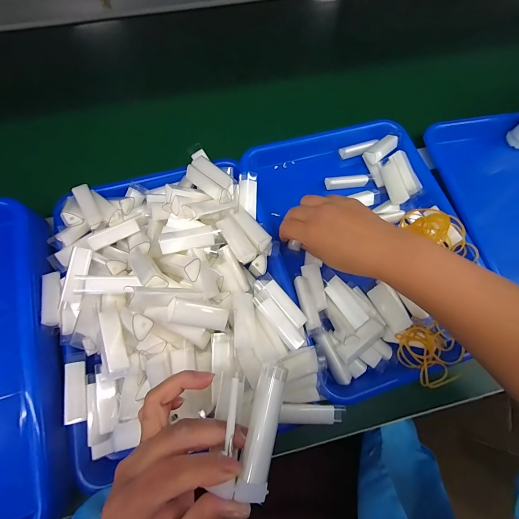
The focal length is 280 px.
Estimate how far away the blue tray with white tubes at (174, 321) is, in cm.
28.7
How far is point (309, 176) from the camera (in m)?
0.336
